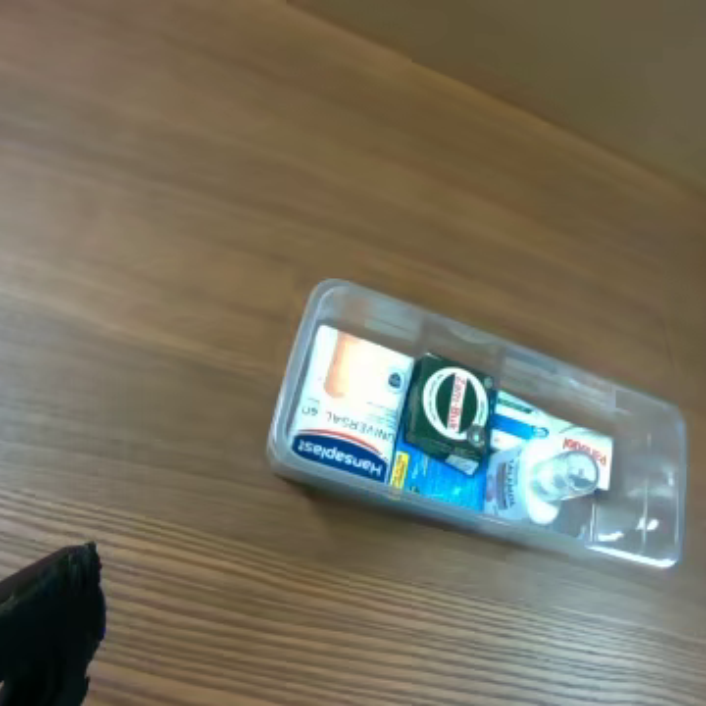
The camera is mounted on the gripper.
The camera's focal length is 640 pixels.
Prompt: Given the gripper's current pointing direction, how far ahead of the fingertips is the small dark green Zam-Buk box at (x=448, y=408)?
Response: 34.3 centimetres

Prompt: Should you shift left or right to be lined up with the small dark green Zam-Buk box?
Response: right

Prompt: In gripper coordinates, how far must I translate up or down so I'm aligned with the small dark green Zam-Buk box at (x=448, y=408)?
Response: 17.6 centimetres down

